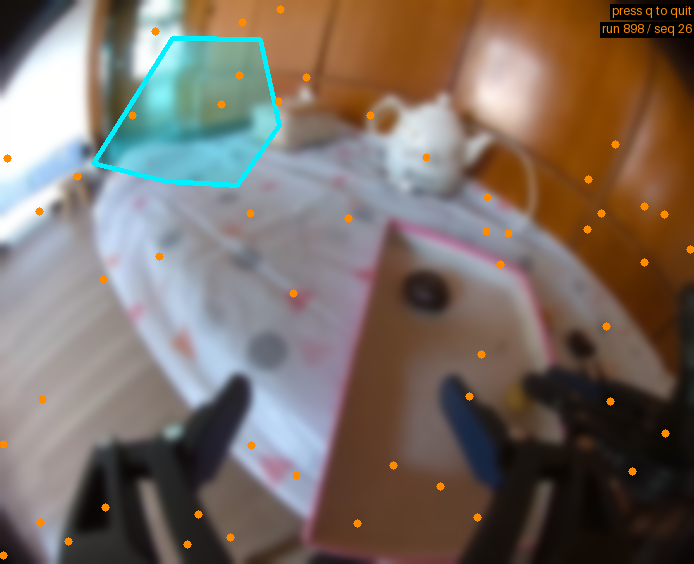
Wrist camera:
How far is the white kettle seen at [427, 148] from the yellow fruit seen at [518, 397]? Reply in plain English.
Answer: I'd say 39.0 centimetres.
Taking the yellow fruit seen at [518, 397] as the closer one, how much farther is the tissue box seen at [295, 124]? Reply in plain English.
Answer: Roughly 27.0 centimetres.
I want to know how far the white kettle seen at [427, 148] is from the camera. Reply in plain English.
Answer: The depth is 37.5 centimetres.
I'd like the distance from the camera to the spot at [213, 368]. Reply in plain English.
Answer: Estimated at 18.0 centimetres.
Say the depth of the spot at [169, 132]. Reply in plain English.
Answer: About 224.6 centimetres.
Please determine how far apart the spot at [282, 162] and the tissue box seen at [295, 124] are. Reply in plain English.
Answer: It comes to 10.6 centimetres.
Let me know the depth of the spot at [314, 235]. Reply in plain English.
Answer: 29.0 centimetres from the camera.
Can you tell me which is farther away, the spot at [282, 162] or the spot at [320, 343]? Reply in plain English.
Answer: Looks like the spot at [282, 162].
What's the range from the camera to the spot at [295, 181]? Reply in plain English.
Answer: Roughly 37.3 centimetres.
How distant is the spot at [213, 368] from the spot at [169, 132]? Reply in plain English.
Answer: My estimate is 362.1 centimetres.
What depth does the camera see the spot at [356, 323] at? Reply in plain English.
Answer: 21.7 centimetres, roughly.
